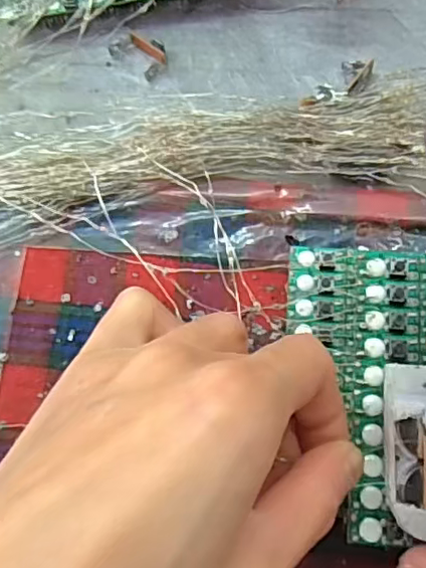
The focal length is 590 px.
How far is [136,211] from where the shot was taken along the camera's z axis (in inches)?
9.93

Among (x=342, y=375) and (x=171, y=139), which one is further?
(x=171, y=139)

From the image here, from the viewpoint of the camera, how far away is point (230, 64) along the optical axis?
270mm

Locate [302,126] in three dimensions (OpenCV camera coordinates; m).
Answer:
(0.038, -0.066, 0.240)

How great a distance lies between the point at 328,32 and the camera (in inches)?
10.57

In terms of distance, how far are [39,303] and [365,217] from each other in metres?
0.140

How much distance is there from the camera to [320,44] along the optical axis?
26.8 centimetres

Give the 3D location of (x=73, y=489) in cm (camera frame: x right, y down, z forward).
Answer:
(-2.8, 4.1, 12.4)

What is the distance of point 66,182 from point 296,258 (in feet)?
0.338

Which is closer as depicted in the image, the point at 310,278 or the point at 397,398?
the point at 397,398

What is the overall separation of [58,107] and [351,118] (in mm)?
135

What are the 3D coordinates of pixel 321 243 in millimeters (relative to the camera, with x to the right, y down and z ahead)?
(45, -17, 242)

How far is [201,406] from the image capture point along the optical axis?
12.9 cm

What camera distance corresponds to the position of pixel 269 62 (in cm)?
26.8

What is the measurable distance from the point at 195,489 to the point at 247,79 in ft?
0.655

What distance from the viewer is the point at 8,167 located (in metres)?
0.258

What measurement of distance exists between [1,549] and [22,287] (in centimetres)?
14.7

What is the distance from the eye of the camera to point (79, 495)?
0.403 feet

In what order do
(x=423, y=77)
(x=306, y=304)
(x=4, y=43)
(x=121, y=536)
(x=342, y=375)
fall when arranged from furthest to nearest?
1. (x=4, y=43)
2. (x=423, y=77)
3. (x=306, y=304)
4. (x=342, y=375)
5. (x=121, y=536)

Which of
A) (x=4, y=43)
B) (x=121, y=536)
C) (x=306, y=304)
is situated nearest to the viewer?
(x=121, y=536)

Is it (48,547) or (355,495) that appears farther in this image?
(355,495)

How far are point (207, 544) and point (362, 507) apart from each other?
88 mm

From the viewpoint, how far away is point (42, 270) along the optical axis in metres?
0.252
